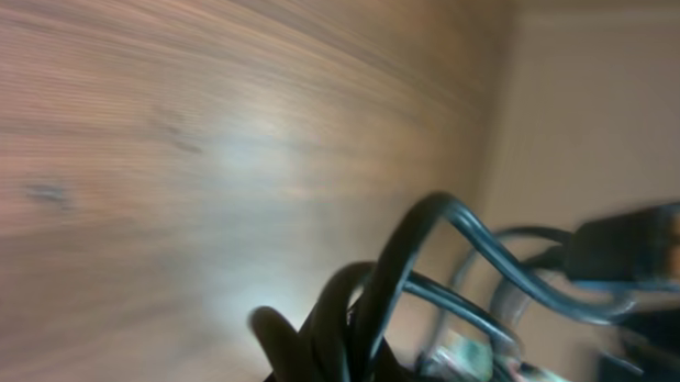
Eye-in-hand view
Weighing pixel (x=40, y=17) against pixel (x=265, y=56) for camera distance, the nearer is pixel (x=40, y=17).
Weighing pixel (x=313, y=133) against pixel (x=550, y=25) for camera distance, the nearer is pixel (x=313, y=133).
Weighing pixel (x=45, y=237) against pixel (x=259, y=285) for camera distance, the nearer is pixel (x=45, y=237).
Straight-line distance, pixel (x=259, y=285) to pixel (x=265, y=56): 206 mm.
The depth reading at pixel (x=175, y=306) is 271 mm.
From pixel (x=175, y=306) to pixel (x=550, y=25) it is 899 mm.
